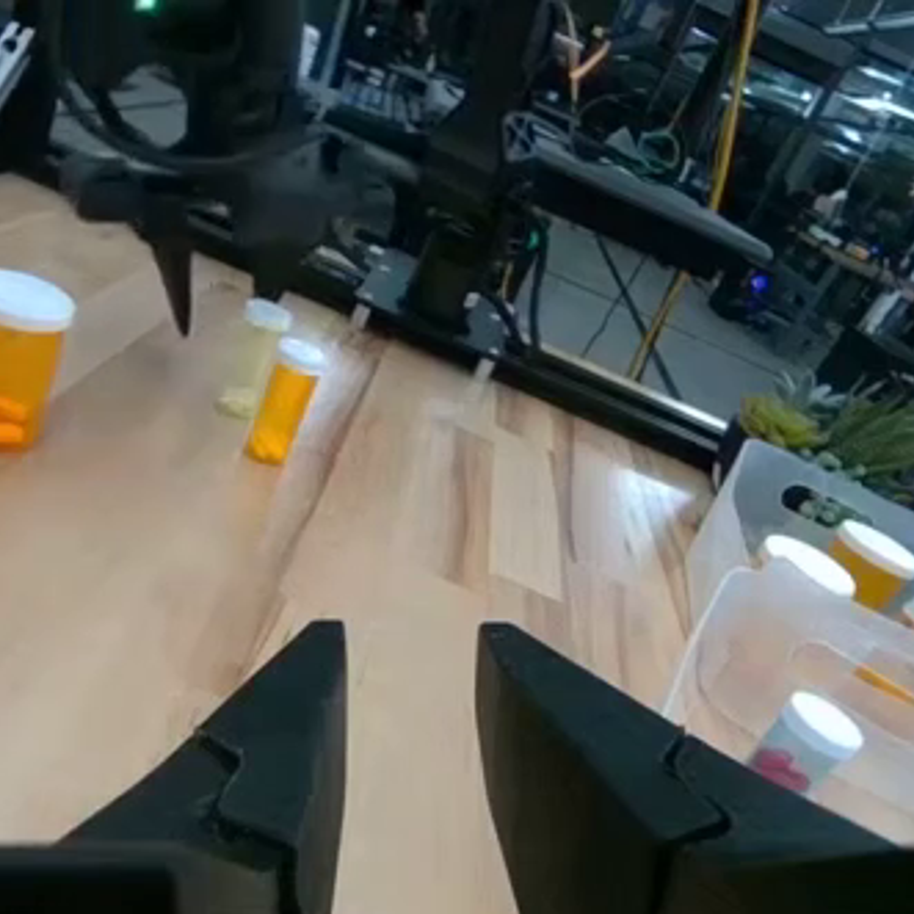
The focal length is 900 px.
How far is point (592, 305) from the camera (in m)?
2.616
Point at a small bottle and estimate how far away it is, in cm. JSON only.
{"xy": [296, 371], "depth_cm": 44.7}
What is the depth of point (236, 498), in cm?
43.7
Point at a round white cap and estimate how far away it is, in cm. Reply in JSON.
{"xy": [885, 553], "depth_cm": 42.0}
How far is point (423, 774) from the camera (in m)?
0.328
